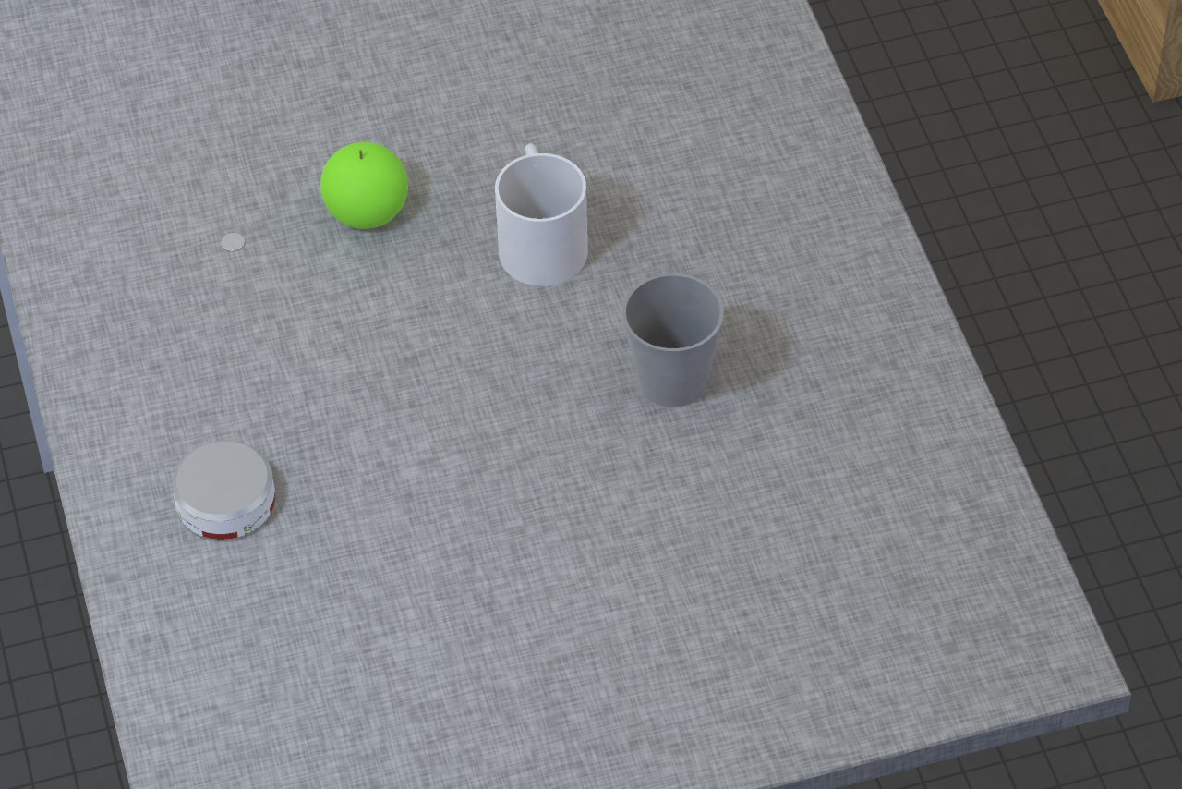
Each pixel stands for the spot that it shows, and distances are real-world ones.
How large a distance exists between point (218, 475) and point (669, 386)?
15.48 inches

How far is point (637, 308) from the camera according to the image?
9.480 feet

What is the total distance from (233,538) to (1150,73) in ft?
5.637

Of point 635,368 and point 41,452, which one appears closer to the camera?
point 635,368

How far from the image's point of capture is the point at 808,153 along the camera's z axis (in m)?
3.095

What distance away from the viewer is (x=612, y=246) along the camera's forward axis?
119.25 inches

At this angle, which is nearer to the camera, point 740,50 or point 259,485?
point 259,485

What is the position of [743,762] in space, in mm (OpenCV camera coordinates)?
(122, 295, 2688)

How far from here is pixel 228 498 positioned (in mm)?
2816

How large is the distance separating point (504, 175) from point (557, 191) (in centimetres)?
6.3

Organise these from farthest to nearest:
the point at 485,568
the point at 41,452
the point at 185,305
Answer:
the point at 41,452 > the point at 185,305 > the point at 485,568

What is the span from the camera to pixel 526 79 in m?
3.159

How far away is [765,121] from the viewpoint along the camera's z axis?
3121mm

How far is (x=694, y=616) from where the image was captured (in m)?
2.776

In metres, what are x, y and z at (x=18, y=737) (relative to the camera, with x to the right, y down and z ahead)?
(-0.616, 0.369, 3.603)

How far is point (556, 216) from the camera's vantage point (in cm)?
293.6

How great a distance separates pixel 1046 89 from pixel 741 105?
1.125 m

